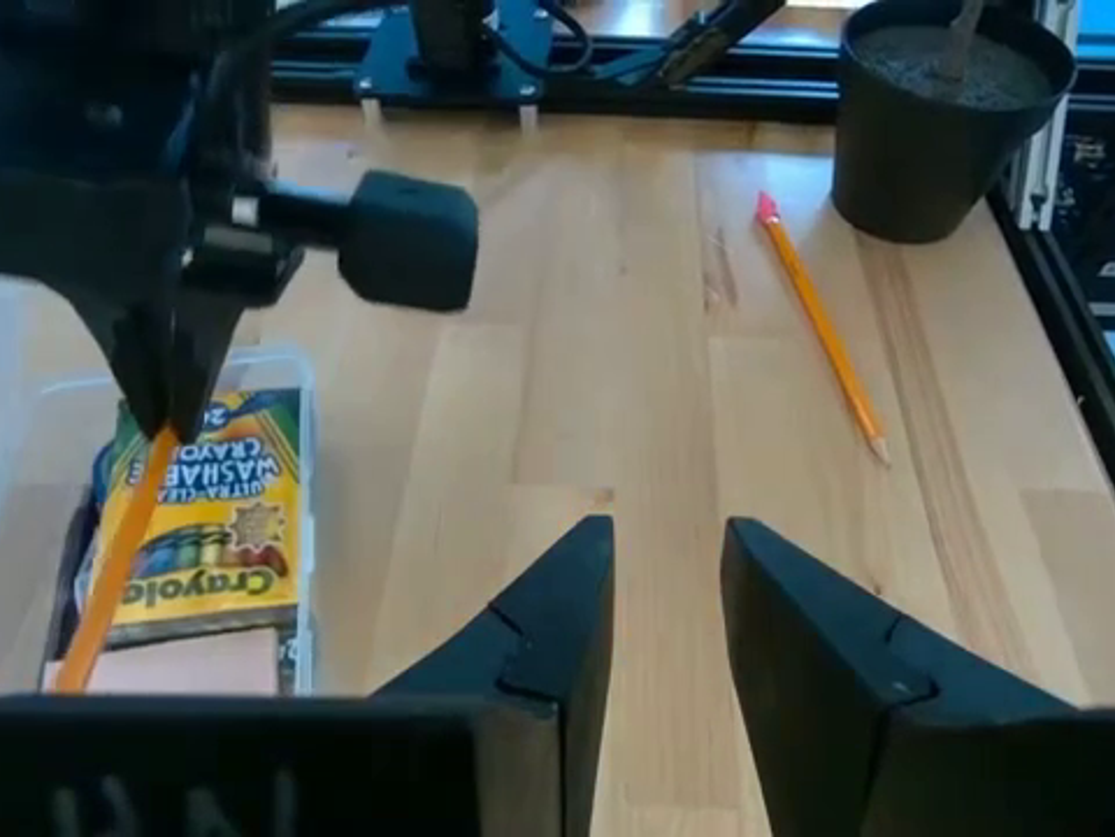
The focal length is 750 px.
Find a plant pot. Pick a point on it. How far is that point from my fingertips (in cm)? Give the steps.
Where the fingertips would meet: pixel (671, 557), depth ≈ 11.0 cm
Plant pot: pixel (951, 117), depth ≈ 36.7 cm
Ahead = object depth - fingertip depth = 36.7 - 11.0 = 25.7 cm
Right of the fingertips ≈ 16.2 cm
Down from the fingertips ≈ -17.1 cm
Distance = √(ahead² + right² + down²) = √(25.7² + 16.2² + (-17.1)²) = 34.9 cm
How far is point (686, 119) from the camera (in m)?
0.524
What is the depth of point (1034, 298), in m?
0.436
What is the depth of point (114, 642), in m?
0.258
